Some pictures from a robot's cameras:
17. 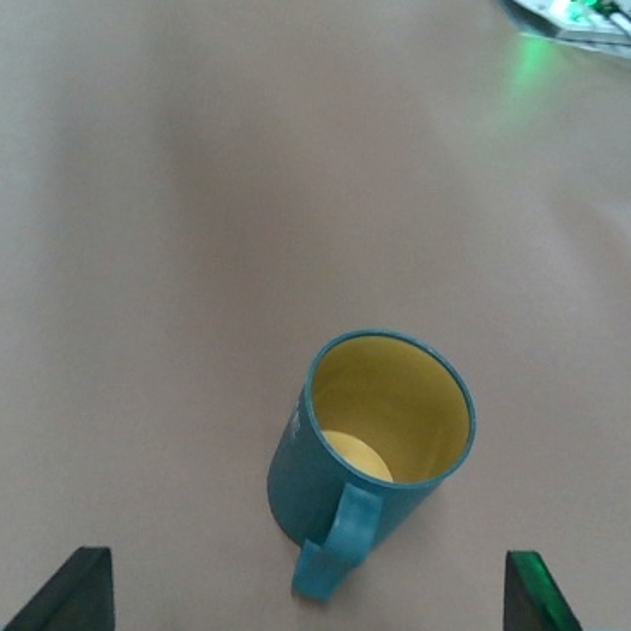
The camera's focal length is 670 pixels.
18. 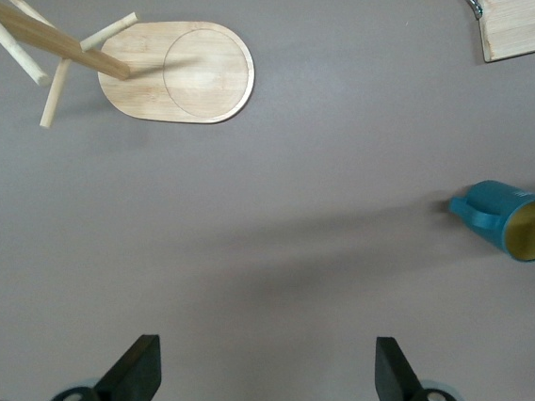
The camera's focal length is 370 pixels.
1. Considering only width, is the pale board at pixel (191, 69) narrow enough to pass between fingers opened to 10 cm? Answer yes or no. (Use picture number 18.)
no
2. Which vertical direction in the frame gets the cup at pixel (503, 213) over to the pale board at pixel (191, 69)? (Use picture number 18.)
up
